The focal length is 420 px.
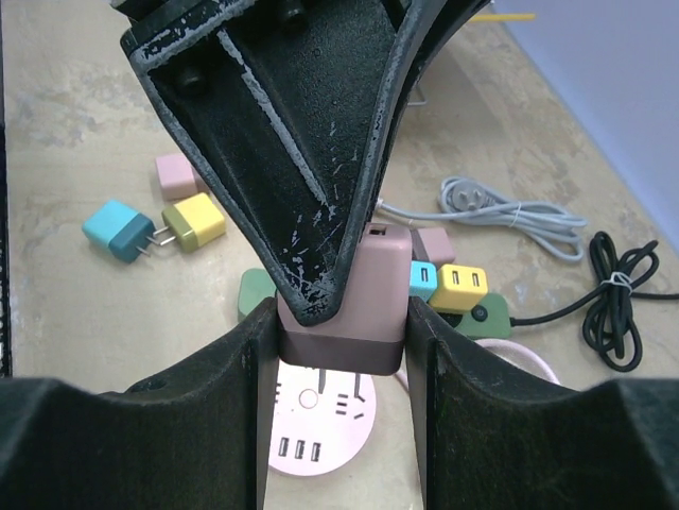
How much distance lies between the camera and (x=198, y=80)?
9.9cm

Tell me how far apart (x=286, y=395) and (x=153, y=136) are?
31.6 cm

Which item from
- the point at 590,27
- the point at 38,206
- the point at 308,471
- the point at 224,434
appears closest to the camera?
the point at 224,434

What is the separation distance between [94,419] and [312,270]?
7.6 cm

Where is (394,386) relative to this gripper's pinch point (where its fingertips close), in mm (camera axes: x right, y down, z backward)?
(43, 95, -219)

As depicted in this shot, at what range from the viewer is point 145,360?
13.41 inches

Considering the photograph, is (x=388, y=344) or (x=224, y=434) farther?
(x=388, y=344)

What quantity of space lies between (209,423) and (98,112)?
1.626 ft

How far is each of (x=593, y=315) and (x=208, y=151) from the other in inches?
17.15

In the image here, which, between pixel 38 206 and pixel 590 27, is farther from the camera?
pixel 590 27

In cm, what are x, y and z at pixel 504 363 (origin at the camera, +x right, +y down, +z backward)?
(3.3, 2.2, -8.7)

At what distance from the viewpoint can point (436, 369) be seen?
0.304ft

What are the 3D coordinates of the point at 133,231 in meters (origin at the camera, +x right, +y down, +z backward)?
(-0.188, -0.026, -0.364)

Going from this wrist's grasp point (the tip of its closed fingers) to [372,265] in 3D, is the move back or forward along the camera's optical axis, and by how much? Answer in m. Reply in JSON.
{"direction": "back", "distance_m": 0.029}

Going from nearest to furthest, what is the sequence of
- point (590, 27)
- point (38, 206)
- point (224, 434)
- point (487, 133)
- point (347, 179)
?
point (224, 434) < point (347, 179) < point (38, 206) < point (487, 133) < point (590, 27)

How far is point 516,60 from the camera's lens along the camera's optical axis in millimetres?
652

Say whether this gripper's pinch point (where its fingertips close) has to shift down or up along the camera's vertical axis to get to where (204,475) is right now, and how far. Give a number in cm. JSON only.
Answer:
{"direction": "down", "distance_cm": 1.9}

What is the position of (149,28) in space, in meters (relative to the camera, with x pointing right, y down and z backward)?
(-0.044, -0.052, -0.092)

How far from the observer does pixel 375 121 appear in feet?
0.34

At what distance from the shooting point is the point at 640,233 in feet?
1.71

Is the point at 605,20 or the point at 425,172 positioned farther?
the point at 605,20

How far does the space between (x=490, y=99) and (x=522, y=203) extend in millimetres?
206

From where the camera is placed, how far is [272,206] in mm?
112

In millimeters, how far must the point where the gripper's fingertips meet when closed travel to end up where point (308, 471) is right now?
204

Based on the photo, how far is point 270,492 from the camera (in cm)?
31.3

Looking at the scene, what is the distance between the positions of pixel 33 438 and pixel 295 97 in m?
0.09

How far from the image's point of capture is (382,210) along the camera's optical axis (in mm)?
456
